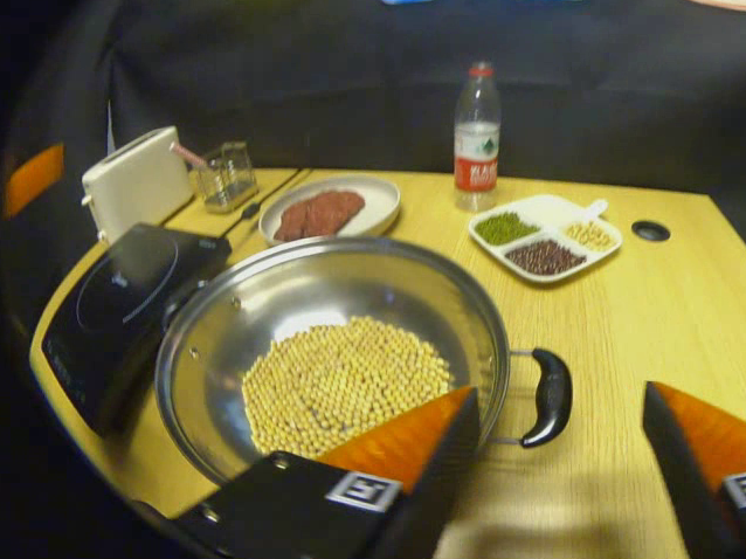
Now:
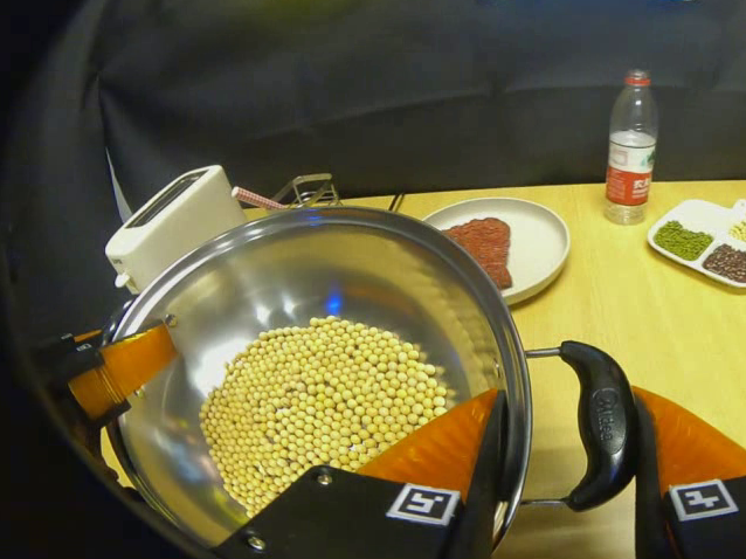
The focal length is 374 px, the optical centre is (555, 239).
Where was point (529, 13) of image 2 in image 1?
[426, 16]
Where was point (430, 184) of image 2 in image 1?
[332, 163]
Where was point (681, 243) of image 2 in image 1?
[503, 232]
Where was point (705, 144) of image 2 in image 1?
[584, 145]
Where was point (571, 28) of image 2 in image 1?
[460, 29]
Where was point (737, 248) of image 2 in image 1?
[561, 245]
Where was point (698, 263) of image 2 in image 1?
[501, 251]
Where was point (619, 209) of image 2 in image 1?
[469, 197]
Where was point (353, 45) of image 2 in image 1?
[292, 39]
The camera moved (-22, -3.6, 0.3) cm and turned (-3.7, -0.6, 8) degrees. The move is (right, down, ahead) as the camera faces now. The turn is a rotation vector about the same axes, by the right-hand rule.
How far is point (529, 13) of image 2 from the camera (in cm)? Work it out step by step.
In image 1: (426, 16)
Lens distortion: too large to triangulate
Estimated depth ≈ 43.7 cm
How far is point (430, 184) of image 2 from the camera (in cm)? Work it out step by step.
In image 1: (332, 163)
Lens distortion: too large to triangulate
Estimated depth ≈ 59.7 cm
